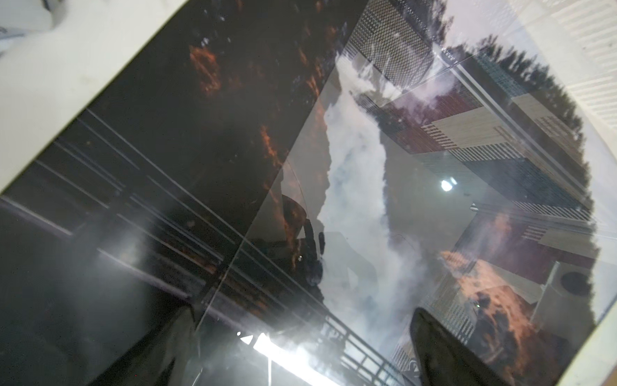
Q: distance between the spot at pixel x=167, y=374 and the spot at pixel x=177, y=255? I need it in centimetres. 3.8 cm.
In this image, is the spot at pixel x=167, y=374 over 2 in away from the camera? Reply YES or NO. YES.
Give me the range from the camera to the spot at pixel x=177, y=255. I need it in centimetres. 9.3 cm.
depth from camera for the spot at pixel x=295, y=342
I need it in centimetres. 10.8 cm.
